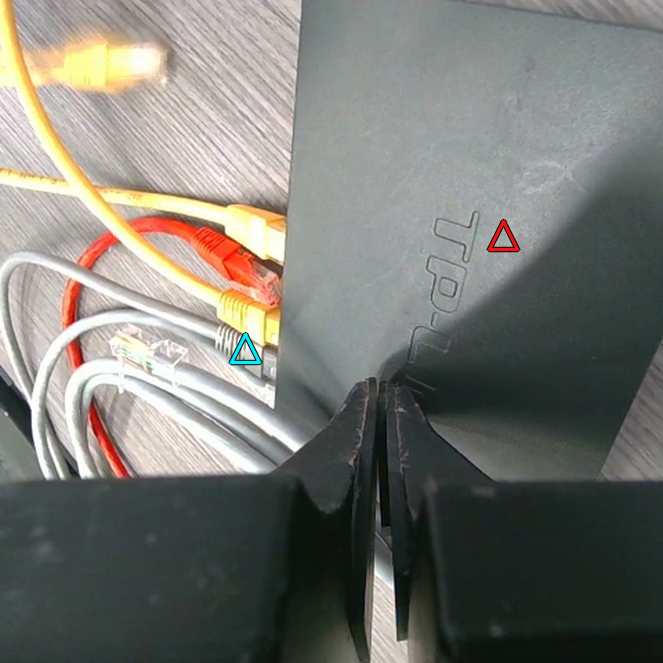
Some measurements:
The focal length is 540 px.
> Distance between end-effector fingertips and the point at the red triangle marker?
Around 57 mm.
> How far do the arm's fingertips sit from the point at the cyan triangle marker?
Around 63 mm.
